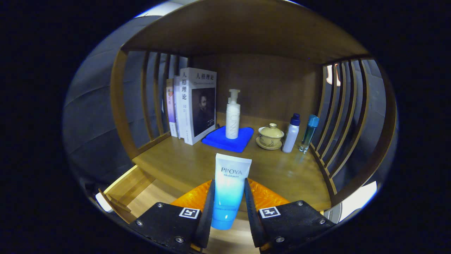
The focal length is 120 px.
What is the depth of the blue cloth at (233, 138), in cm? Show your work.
Real size ≈ 14.7 cm
Endpoints: (205, 137), (249, 140)
Size in the image = sqrt((249 - 205)^2 + (140 - 137)^2) = 44 px
Distance = focal length * real size / size in the image = 120 * 14.7 / 44 = 40.1 cm
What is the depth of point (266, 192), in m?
0.095
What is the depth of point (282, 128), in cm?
42.2
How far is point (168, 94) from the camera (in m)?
0.334
